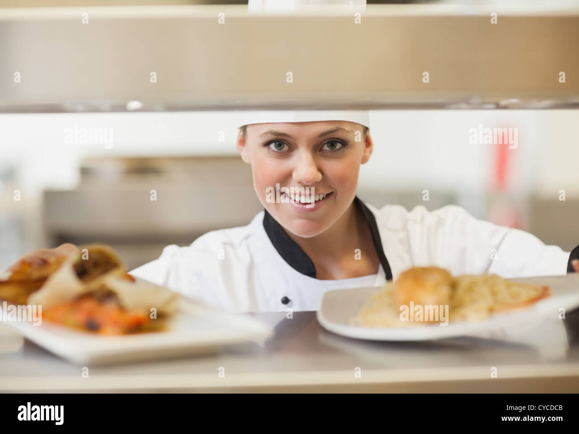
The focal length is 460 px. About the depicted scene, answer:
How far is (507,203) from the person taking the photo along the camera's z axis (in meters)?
1.66

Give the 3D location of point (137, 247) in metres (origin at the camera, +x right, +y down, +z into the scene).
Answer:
(-0.62, 0.12, 1.85)

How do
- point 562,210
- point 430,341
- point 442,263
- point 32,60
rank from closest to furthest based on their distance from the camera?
point 32,60
point 430,341
point 442,263
point 562,210

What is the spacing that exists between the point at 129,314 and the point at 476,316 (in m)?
0.34

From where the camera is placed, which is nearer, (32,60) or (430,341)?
(32,60)

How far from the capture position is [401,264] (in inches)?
40.2

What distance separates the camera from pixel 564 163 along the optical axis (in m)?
1.57

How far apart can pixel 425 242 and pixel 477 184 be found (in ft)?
1.62

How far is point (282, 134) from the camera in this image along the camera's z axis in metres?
0.74

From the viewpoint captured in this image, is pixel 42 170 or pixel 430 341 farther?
pixel 42 170

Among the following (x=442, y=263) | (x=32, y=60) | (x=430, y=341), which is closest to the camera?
(x=32, y=60)

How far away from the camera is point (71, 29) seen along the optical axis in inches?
16.0

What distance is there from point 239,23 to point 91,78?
0.14 m

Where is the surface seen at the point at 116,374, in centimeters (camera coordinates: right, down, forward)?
(-15, 14, 41)

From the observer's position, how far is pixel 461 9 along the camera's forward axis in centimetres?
42

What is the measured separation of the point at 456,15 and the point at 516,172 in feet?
4.55

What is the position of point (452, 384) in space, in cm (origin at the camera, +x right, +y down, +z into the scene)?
(15, 15, 41)

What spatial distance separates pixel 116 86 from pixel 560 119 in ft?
5.43

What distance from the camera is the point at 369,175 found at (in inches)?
45.8

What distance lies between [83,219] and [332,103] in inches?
70.0

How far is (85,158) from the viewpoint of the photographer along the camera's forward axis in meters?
1.74

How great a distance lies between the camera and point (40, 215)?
194 cm

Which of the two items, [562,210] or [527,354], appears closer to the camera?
[527,354]
